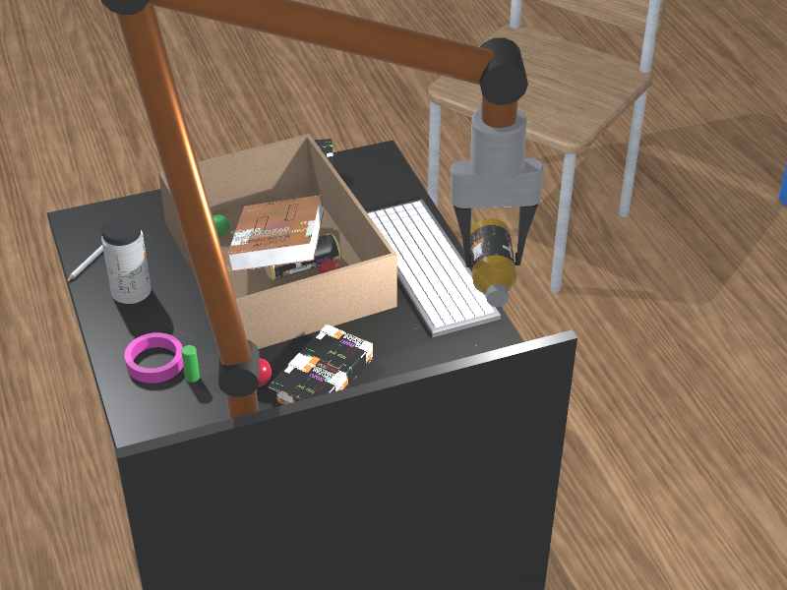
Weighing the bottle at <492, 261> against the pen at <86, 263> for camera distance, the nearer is the bottle.
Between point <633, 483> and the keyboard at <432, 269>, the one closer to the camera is the keyboard at <432, 269>.
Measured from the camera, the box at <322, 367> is 7.3 feet away.
